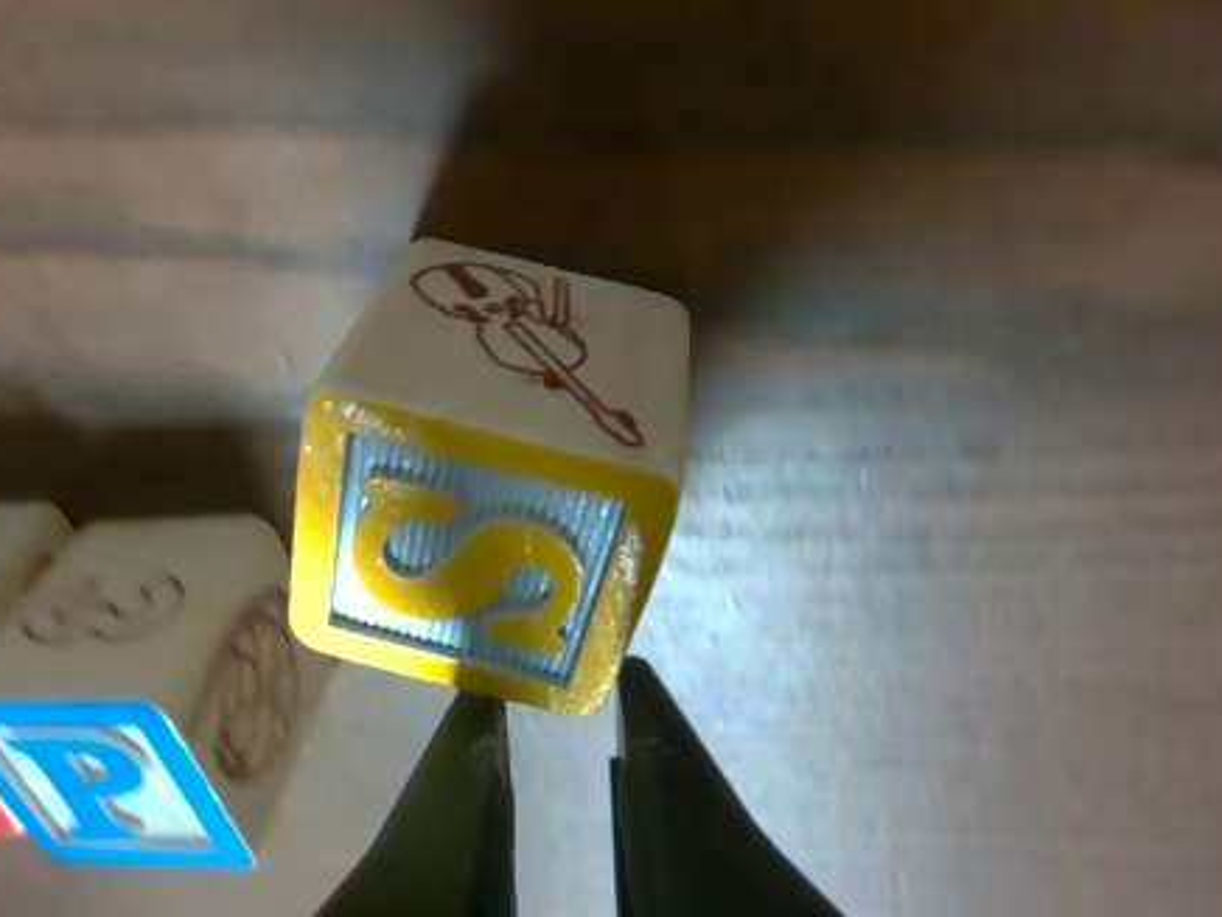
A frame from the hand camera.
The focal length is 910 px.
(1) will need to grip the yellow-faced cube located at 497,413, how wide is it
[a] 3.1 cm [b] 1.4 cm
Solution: a
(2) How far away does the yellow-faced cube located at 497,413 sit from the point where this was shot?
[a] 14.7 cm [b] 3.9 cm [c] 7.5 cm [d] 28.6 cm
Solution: c
